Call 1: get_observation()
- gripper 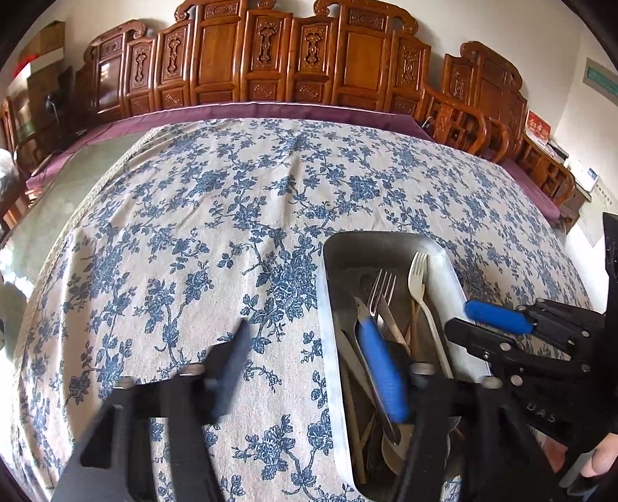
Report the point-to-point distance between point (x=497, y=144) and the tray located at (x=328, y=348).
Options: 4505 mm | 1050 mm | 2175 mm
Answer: 1050 mm
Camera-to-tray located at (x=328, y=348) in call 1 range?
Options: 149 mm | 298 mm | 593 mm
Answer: 149 mm
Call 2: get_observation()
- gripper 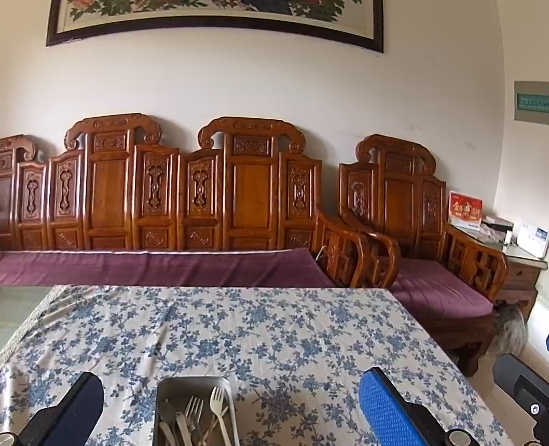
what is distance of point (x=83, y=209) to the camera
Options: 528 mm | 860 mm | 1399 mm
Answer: 1399 mm
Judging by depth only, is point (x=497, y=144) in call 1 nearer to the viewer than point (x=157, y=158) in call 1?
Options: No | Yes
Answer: No
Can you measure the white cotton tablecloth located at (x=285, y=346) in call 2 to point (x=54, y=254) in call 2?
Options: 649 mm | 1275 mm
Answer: 1275 mm
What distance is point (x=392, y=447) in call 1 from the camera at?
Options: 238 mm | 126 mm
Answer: 126 mm
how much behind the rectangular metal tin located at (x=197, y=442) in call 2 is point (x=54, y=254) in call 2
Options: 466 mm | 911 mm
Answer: 911 mm
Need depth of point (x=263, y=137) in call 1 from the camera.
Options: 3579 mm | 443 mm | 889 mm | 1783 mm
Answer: 443 mm
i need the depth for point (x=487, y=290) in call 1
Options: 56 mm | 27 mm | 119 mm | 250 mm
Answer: 250 mm
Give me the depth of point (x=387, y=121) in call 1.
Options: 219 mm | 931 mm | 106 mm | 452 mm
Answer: 931 mm
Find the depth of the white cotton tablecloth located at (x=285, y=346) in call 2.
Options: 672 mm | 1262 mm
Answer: 672 mm
